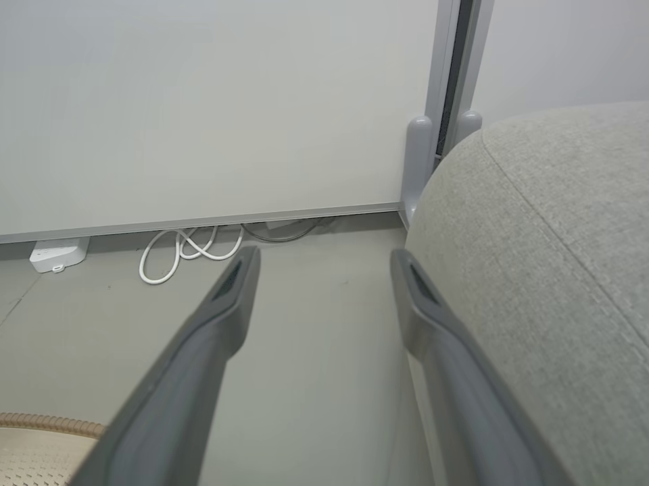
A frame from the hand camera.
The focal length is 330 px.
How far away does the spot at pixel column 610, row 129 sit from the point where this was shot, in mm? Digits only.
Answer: 200
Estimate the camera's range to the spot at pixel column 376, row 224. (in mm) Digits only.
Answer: 703
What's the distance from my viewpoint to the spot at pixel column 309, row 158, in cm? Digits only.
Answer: 54.7
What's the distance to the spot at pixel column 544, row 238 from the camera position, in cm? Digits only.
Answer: 16.3
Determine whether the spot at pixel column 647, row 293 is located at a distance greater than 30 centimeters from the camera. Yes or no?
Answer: no
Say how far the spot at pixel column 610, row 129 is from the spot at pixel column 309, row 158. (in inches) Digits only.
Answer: 16.1
